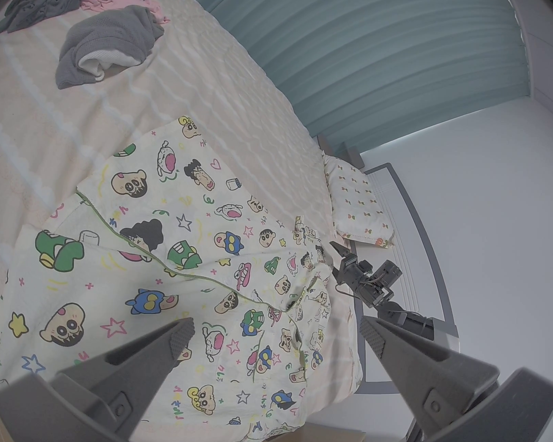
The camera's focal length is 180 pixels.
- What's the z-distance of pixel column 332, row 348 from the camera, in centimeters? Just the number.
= 47.1
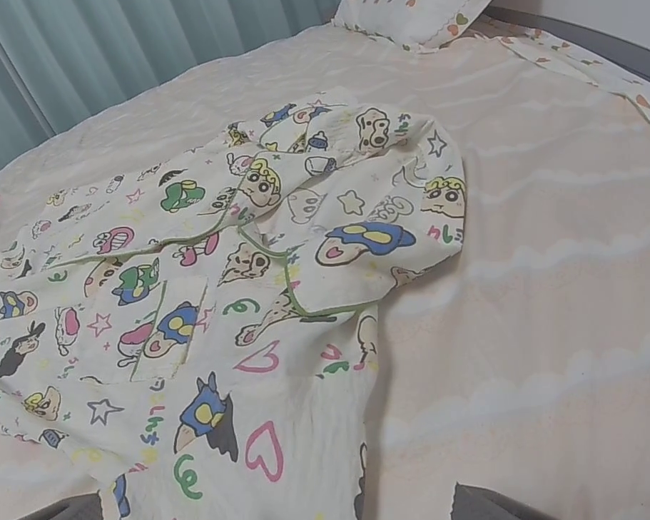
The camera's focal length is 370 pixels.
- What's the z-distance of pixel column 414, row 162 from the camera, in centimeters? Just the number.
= 31.4
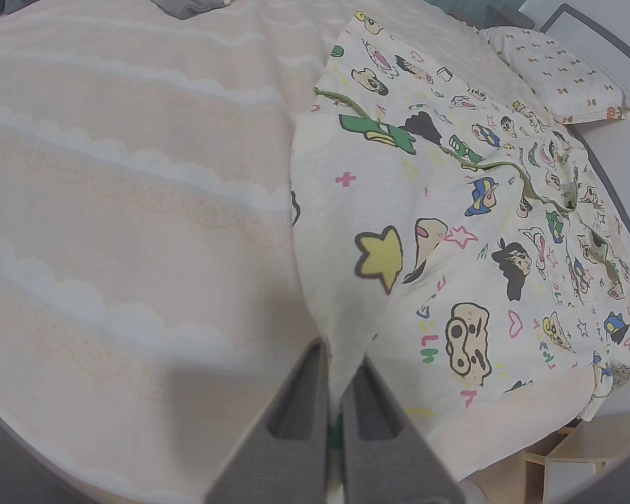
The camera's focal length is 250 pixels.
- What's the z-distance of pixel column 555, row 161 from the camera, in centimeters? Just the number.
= 31.6
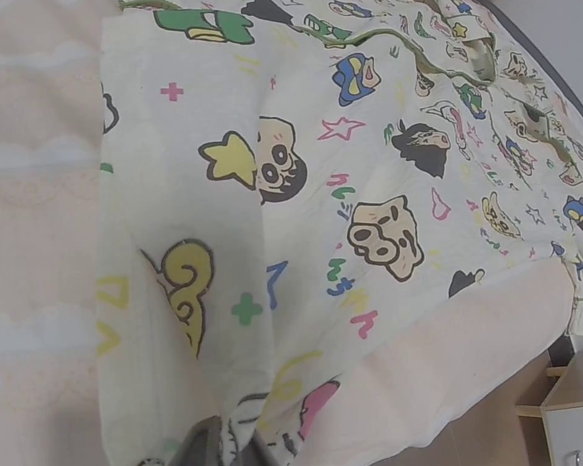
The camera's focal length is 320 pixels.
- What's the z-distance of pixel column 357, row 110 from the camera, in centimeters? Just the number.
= 18.9
